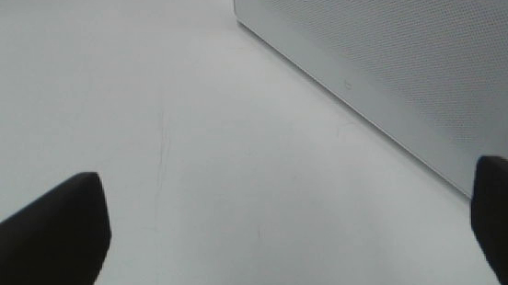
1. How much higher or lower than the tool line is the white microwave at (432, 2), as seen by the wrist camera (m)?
0.014 metres up.
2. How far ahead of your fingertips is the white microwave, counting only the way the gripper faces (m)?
Approximately 0.215 metres.
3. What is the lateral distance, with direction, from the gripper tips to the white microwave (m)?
0.101 metres right.
